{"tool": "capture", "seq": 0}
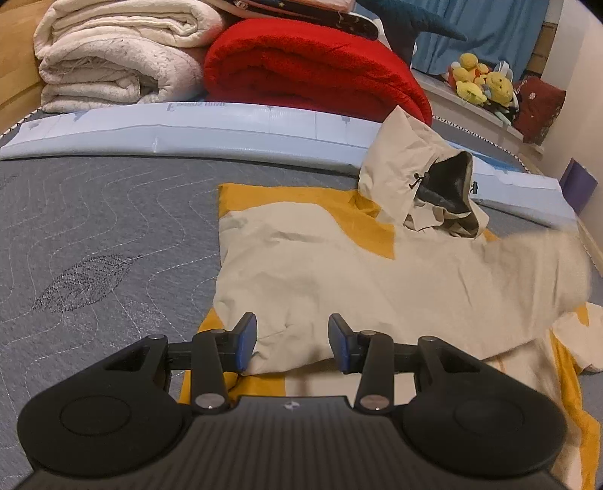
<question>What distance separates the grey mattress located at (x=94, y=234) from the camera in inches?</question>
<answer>The photo places the grey mattress located at (x=94, y=234) at a depth of 11.9 inches.</answer>
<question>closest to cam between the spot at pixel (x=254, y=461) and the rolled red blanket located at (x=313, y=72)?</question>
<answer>Of the spot at pixel (x=254, y=461) and the rolled red blanket located at (x=313, y=72), the shallower in depth is the spot at pixel (x=254, y=461).</answer>
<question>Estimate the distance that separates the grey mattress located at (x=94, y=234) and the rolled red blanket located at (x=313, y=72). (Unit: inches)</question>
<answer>The grey mattress located at (x=94, y=234) and the rolled red blanket located at (x=313, y=72) sit about 19.9 inches from each other.</answer>
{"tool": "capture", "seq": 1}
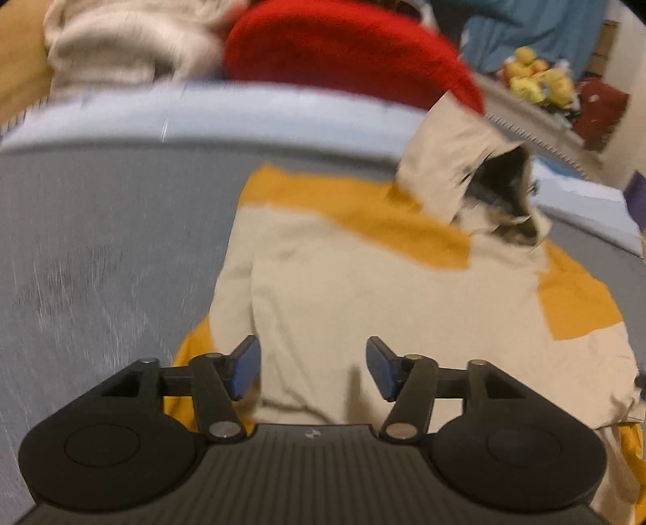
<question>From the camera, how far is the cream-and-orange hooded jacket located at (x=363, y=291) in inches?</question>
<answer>Measured from the camera, the cream-and-orange hooded jacket located at (x=363, y=291) is 10.0 inches away.</answer>
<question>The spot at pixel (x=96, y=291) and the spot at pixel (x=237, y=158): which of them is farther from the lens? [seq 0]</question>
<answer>Of the pair the spot at pixel (x=96, y=291) and the spot at pixel (x=237, y=158), the one farther out is the spot at pixel (x=237, y=158).</answer>
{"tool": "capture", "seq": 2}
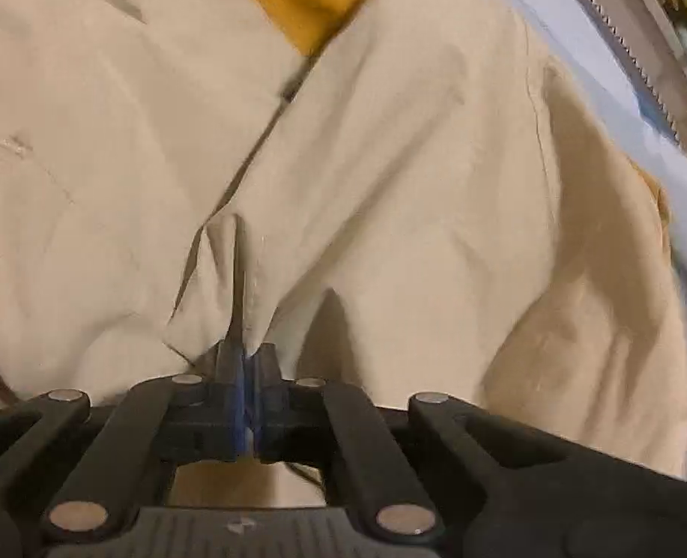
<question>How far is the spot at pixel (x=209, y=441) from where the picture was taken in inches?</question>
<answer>The camera is separated from the spot at pixel (x=209, y=441) by 4.0 inches.</answer>
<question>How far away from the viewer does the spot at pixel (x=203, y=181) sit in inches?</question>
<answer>The spot at pixel (x=203, y=181) is at a depth of 6.1 inches.</answer>
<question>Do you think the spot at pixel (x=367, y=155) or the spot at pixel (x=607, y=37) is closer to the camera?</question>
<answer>Of the spot at pixel (x=367, y=155) and the spot at pixel (x=607, y=37), the lower depth value goes to the spot at pixel (x=367, y=155).</answer>
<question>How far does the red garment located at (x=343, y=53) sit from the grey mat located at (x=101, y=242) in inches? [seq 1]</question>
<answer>Between the grey mat located at (x=101, y=242) and the red garment located at (x=343, y=53), the distance is 19.4 inches.</answer>
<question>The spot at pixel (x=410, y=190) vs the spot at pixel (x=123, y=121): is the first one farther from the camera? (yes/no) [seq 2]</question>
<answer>Yes.</answer>
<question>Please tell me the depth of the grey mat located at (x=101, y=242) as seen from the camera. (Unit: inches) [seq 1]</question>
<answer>Looking through the camera, the grey mat located at (x=101, y=242) is about 10.1 inches away.</answer>
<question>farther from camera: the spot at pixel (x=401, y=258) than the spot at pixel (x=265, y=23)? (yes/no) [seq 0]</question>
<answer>No.</answer>
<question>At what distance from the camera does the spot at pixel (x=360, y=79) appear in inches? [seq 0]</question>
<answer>Measured from the camera, the spot at pixel (x=360, y=79) is 19.7 inches away.</answer>
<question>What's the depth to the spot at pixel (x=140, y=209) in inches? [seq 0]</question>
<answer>The camera's distance to the spot at pixel (x=140, y=209) comes out to 13.6 inches.</answer>
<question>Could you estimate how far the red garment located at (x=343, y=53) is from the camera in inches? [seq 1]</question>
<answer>The red garment located at (x=343, y=53) sits 17.2 inches from the camera.</answer>
